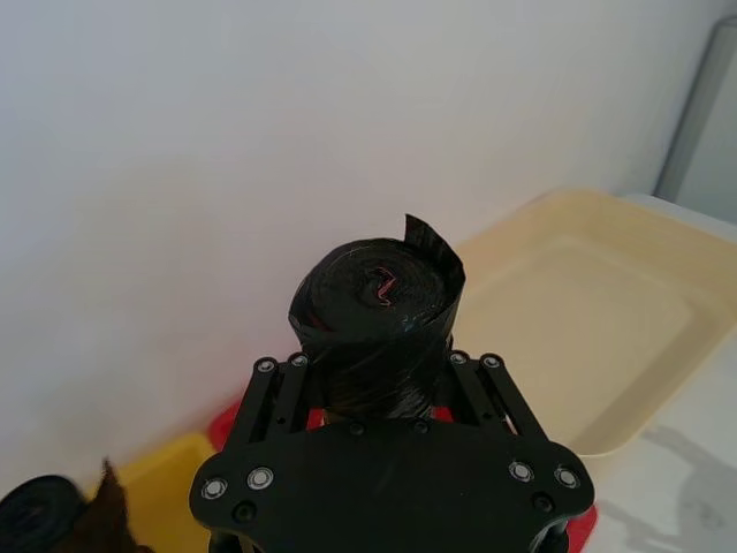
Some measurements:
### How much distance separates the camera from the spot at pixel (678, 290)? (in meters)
Approx. 0.545 m.

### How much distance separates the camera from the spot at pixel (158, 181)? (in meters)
Approx. 0.284 m.

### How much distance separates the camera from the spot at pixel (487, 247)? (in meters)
Approx. 0.549 m.

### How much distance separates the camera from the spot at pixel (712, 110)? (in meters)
Approx. 0.698 m.

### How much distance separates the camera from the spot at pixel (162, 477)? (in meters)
Approx. 0.355 m.

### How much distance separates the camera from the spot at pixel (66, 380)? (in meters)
Approx. 0.305 m.

